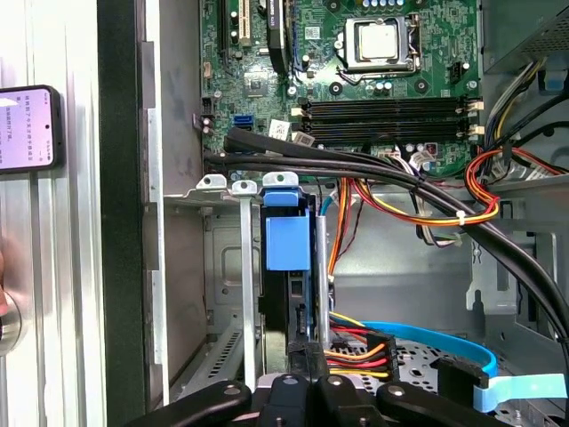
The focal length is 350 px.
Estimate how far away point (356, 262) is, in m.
0.324
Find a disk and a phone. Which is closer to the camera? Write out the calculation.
Disk: at (286, 239), depth ≈ 17.1 cm
Phone: at (28, 129), depth ≈ 32.7 cm
Compare the depths: 17.1 < 32.7
Answer: disk
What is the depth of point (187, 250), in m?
0.274
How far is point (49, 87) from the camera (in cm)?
32.6
